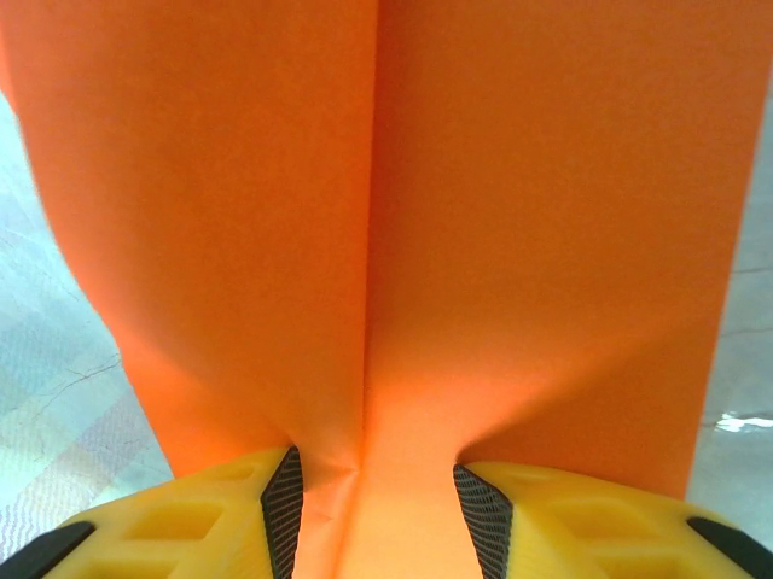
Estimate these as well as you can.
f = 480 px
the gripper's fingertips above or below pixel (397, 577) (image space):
above
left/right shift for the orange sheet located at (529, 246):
right 0.018 m
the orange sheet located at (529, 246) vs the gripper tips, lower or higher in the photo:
higher
